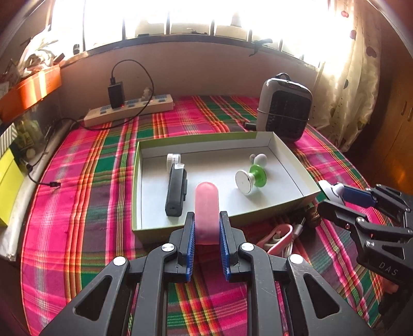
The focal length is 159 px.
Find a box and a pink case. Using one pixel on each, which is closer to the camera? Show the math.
Box: at (292, 157), depth ≈ 23.4 cm
Pink case: at (207, 207), depth ≈ 11.1 cm
Compare the depths: 11.1 < 23.4
Answer: pink case
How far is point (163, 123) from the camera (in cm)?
33.5
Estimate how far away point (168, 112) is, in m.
0.381
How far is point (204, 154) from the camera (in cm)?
26.2
